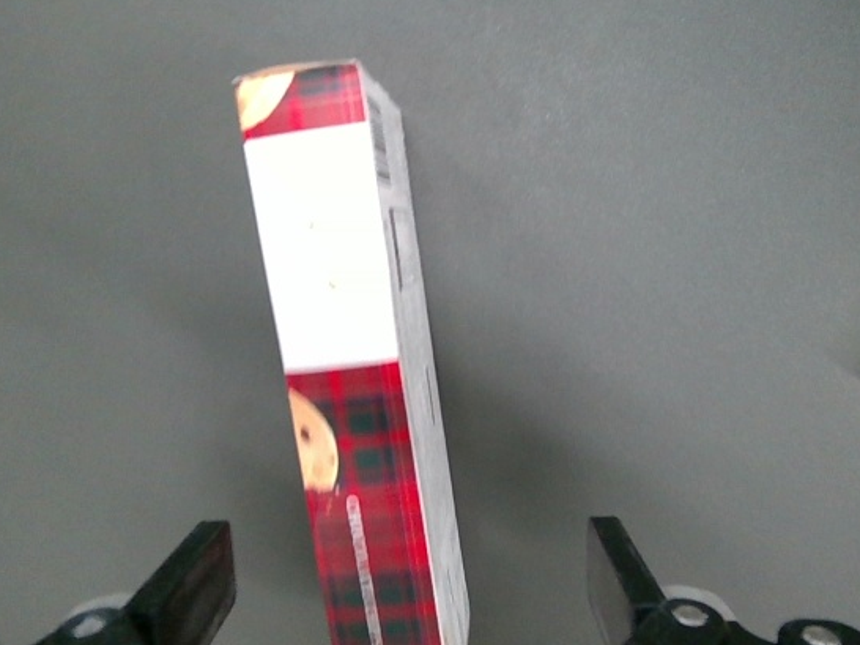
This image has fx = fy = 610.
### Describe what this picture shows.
A long, narrow box with red plaid and white panels and pictures of cookies lies on a plain grey surface, with two dark gripper fingers at the bottom edge.

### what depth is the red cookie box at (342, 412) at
19.9cm.

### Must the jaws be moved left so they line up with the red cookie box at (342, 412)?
Yes.

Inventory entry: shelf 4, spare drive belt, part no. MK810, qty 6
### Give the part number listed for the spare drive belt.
MK810

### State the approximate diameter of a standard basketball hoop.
About 46 cm (18 inches)

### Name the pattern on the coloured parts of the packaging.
Plaid (tartan)

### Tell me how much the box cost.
Can't tell from the photo.

